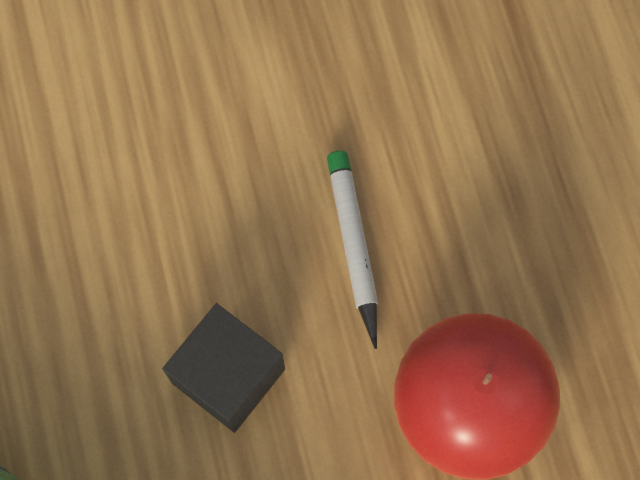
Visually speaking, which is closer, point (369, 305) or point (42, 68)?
point (369, 305)

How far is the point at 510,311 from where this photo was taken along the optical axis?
0.558m

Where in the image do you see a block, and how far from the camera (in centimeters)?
(225, 367), 51.4 centimeters

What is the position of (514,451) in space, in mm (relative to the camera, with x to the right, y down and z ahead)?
(78, 84, 488)

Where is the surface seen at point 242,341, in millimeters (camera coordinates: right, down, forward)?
(-33, 43, 518)

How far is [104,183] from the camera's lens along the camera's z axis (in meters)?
0.577

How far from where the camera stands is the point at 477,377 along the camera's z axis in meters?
0.485

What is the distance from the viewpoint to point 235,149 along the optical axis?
0.582 meters

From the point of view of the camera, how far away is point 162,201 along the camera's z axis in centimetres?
57.4

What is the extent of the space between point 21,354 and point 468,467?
208mm

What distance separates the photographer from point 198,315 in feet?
1.831

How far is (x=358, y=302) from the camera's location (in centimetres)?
55.1

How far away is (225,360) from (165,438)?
5.4cm

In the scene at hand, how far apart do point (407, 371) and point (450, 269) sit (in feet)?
0.256

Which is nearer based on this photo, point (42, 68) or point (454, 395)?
point (454, 395)

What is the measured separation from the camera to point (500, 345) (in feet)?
1.612

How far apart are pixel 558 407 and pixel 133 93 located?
0.821 feet

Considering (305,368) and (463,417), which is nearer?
(463,417)
